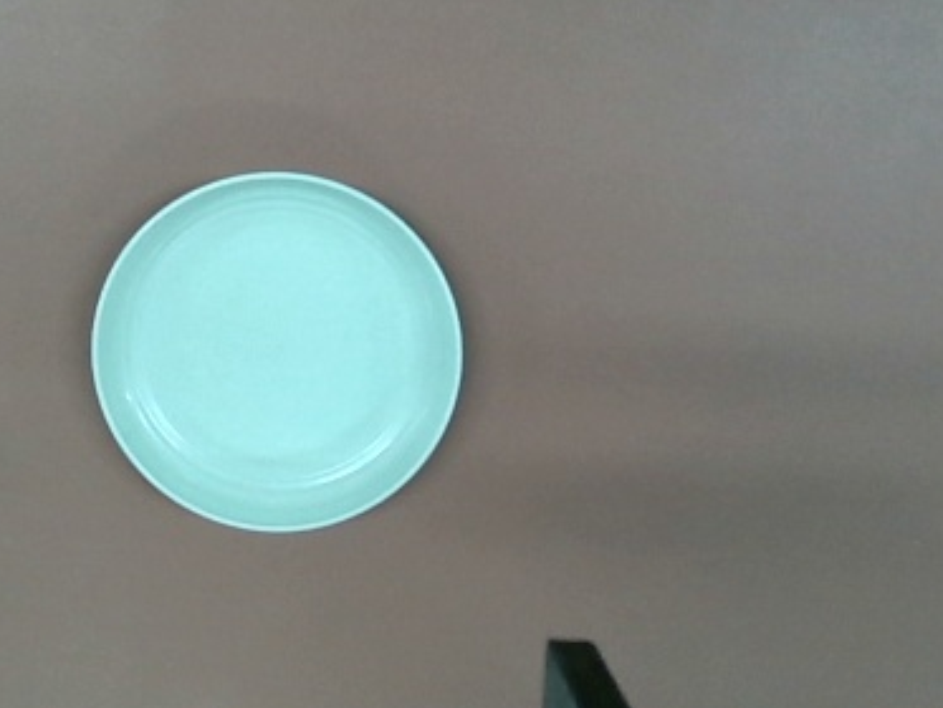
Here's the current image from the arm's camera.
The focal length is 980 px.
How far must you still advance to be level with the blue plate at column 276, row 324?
About 38.1 cm.

